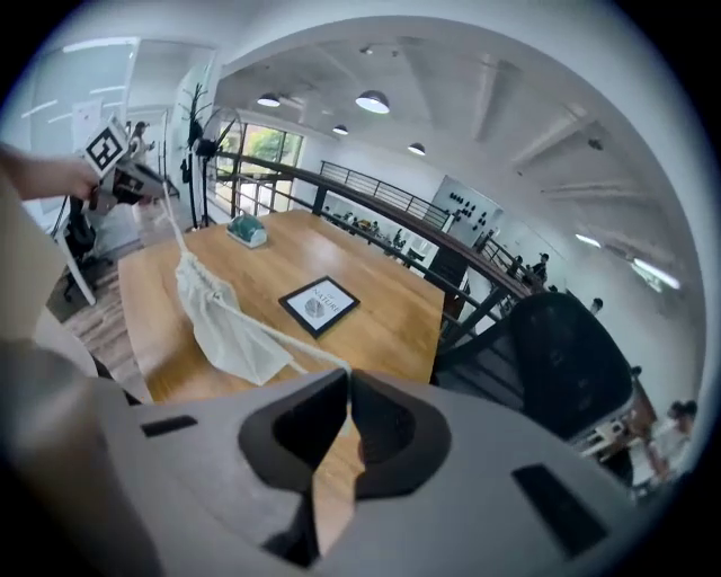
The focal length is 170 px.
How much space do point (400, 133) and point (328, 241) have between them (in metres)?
6.204

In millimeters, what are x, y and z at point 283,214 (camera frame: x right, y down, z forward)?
(-377, -397, 882)

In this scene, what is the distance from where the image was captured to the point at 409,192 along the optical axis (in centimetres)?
552.6

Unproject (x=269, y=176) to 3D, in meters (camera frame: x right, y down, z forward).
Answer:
(-2.721, -3.685, 4.872)

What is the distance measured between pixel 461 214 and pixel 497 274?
6003 millimetres

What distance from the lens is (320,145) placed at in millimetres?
5507

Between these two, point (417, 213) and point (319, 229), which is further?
point (417, 213)

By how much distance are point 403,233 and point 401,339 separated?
5629 millimetres

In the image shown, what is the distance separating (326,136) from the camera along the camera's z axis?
5.214m

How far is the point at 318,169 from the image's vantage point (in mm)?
6276

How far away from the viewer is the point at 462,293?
876 mm

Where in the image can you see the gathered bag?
(223, 321)

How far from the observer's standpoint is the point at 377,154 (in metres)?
5.289

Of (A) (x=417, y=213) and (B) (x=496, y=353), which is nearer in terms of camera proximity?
(B) (x=496, y=353)

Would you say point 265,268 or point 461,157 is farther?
point 461,157

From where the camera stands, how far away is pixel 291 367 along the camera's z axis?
332 mm

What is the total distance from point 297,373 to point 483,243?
650.9 centimetres

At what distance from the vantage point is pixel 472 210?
493.1 centimetres
